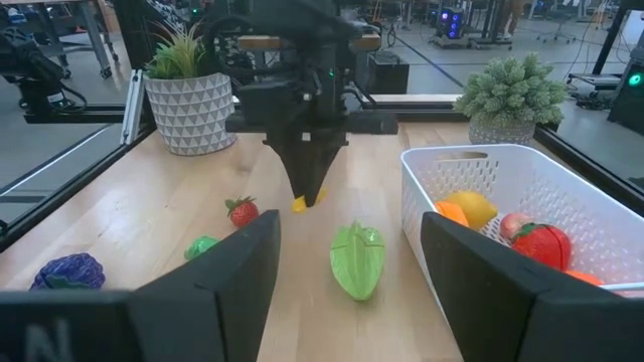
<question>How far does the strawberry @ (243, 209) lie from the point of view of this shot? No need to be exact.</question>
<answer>36 centimetres.</answer>
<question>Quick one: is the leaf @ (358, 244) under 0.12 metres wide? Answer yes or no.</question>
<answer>Yes.</answer>
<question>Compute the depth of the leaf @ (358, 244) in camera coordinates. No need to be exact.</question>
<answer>30 centimetres.</answer>
